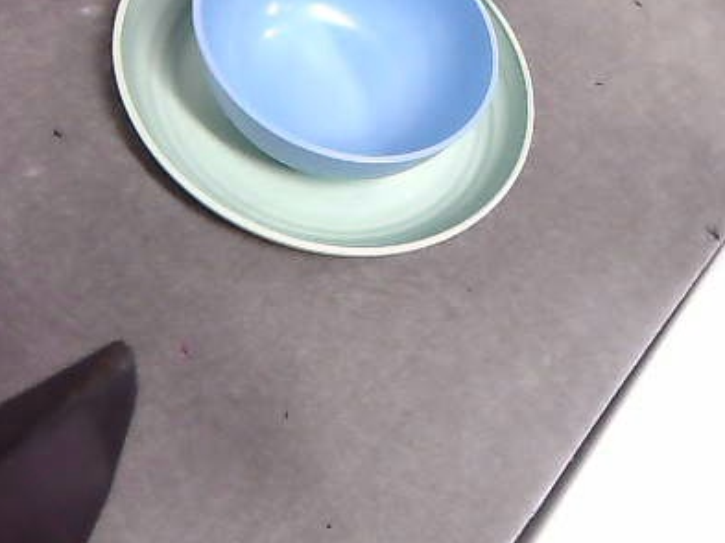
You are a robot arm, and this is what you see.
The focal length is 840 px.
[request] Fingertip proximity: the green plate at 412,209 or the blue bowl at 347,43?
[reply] the green plate
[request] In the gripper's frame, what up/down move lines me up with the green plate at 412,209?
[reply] down: 8.8 cm
